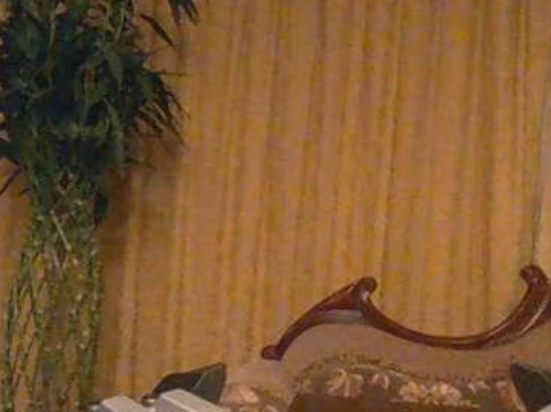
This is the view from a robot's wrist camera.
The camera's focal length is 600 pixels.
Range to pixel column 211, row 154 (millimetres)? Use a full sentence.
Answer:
Pixel column 211, row 154 sits 2660 millimetres from the camera.
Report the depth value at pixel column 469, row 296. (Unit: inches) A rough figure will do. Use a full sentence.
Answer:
Pixel column 469, row 296 sits 98 inches from the camera.
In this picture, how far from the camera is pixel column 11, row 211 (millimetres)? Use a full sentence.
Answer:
The range from the camera to pixel column 11, row 211 is 2740 millimetres.
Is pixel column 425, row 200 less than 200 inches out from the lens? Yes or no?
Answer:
Yes.
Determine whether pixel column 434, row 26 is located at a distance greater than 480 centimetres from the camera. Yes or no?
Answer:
No.
